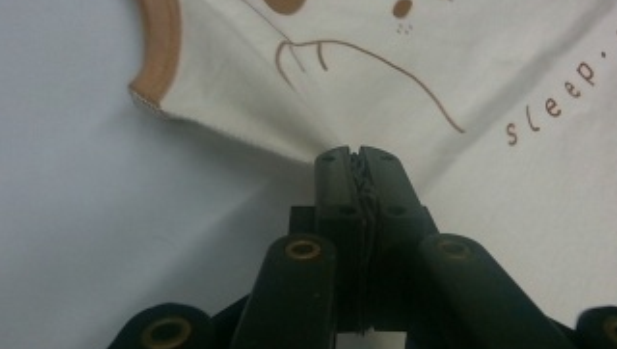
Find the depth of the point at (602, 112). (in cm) 16.0 centimetres
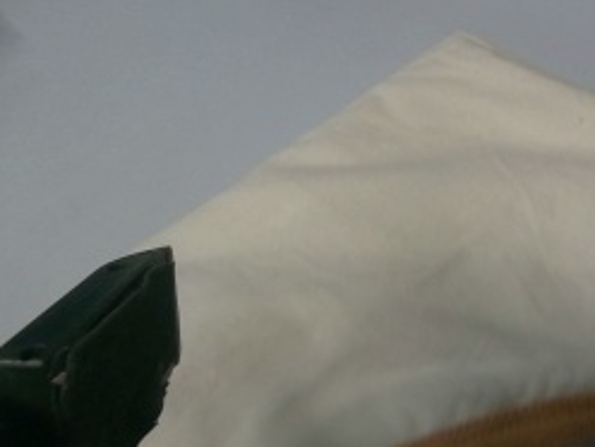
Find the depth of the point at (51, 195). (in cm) 23.8 centimetres
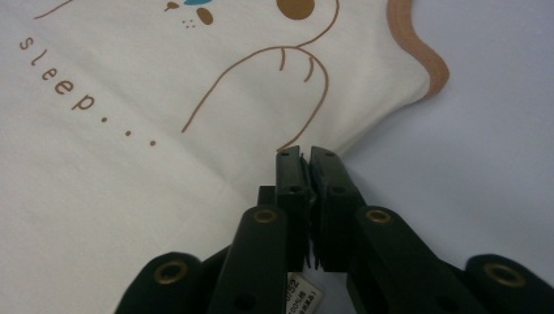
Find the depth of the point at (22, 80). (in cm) 13.9 centimetres
